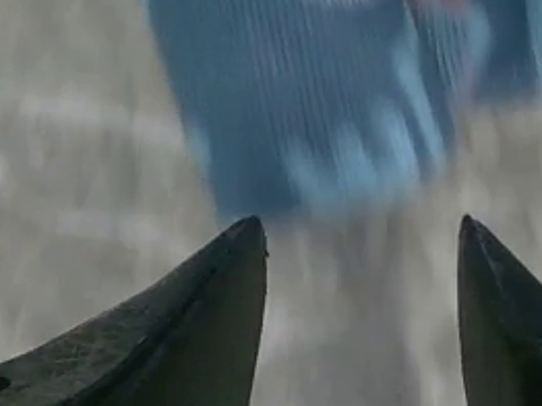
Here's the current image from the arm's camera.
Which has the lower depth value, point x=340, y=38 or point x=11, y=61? point x=340, y=38
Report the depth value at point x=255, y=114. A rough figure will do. 162 mm
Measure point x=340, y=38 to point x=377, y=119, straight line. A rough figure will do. 18 mm
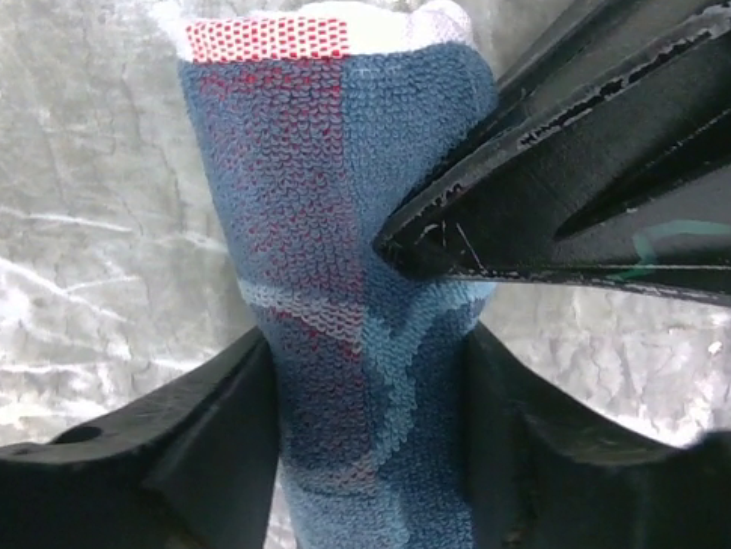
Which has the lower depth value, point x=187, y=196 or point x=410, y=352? point x=410, y=352
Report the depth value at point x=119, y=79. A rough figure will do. 135 mm
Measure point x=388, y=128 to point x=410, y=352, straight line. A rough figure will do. 46 mm
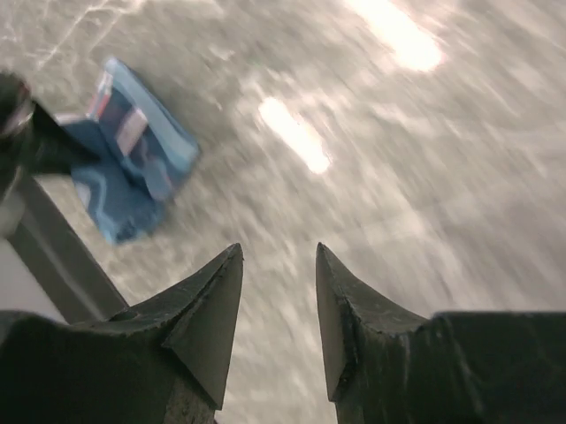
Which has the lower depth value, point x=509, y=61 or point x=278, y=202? point x=509, y=61
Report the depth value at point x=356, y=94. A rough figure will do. 241 mm
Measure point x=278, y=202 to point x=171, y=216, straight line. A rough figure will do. 121 mm
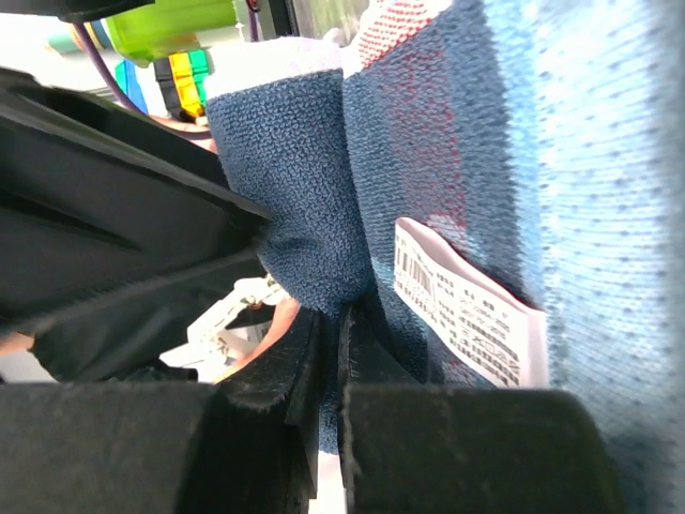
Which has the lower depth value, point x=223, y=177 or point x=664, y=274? point x=664, y=274
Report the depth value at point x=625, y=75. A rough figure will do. 43 mm
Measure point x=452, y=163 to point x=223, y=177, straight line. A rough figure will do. 107 mm
